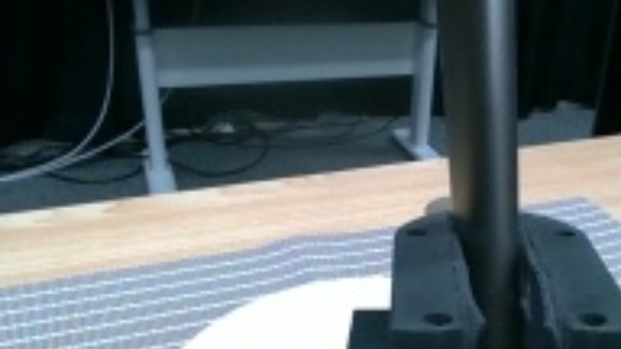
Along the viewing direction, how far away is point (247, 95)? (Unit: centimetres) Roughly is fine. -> Depth: 220 cm.
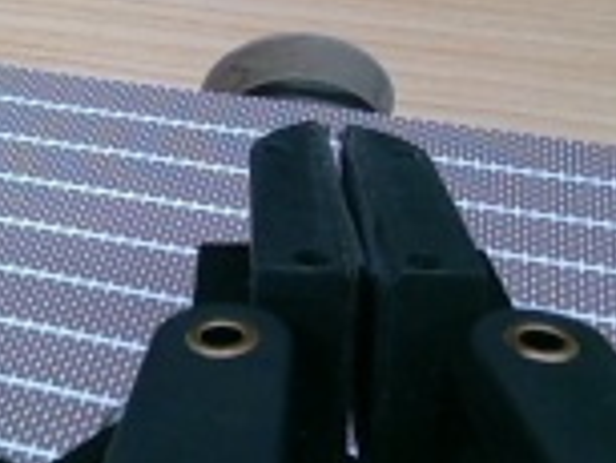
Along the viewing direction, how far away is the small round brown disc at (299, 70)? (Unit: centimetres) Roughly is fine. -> Depth: 23 cm.
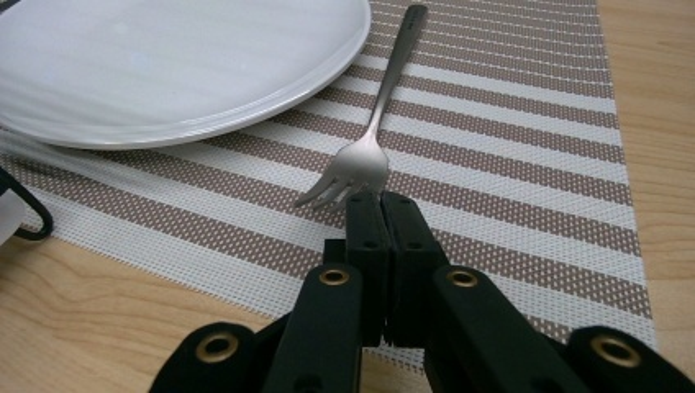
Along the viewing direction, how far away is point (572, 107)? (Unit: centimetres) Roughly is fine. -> Depth: 17 cm.
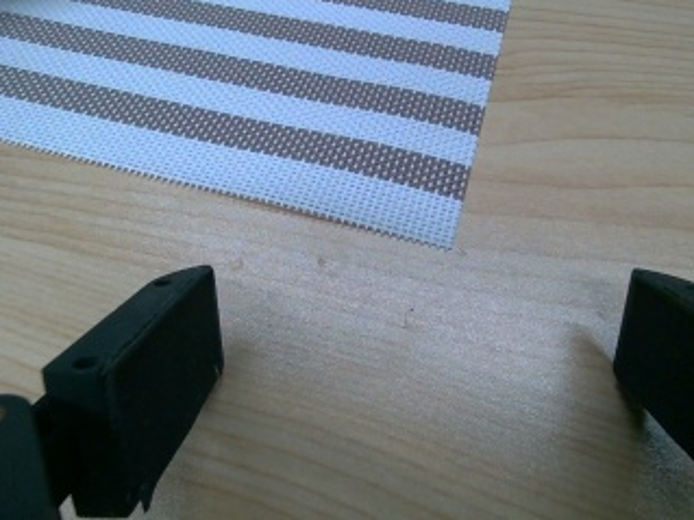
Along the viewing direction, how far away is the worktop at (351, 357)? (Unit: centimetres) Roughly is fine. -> Depth: 10 cm.
